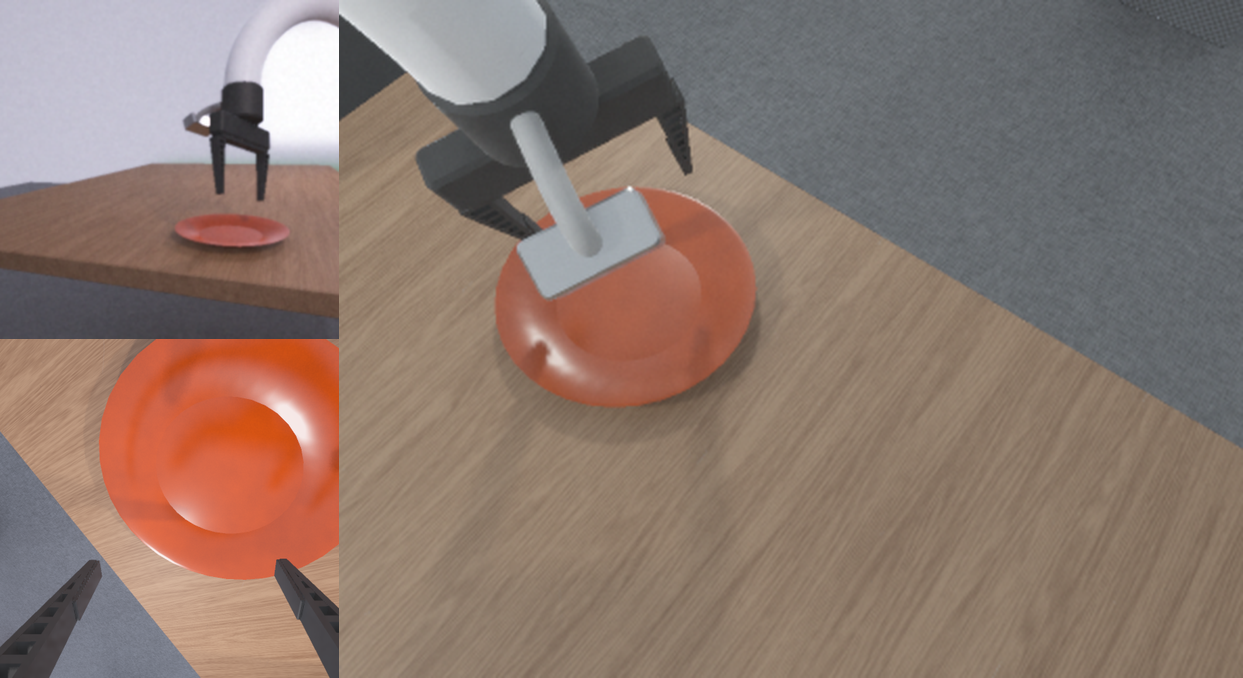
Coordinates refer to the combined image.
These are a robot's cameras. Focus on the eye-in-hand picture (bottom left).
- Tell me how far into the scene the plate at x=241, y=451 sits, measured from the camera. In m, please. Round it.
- 0.17 m
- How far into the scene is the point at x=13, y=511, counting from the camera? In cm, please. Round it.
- 137 cm
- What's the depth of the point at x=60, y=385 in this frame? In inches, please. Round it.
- 7 in
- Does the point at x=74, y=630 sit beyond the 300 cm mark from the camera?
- no
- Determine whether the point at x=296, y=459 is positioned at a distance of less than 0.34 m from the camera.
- yes
